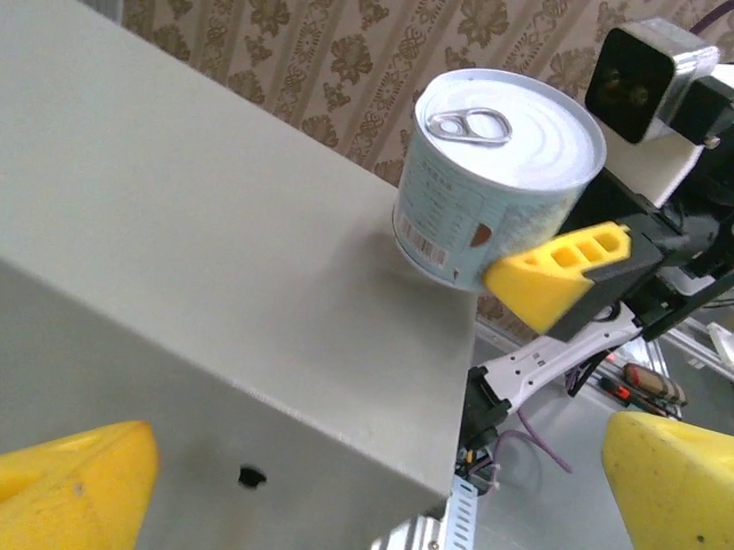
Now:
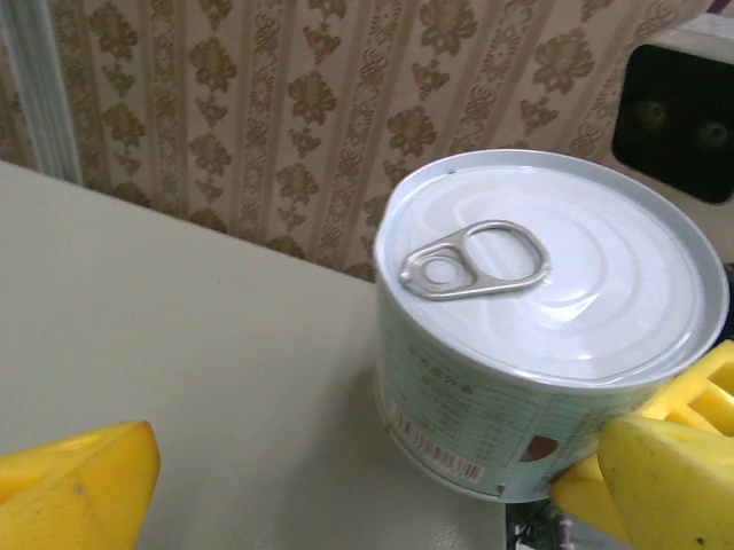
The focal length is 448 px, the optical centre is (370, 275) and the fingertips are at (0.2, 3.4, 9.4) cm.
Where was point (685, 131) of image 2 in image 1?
[627, 92]
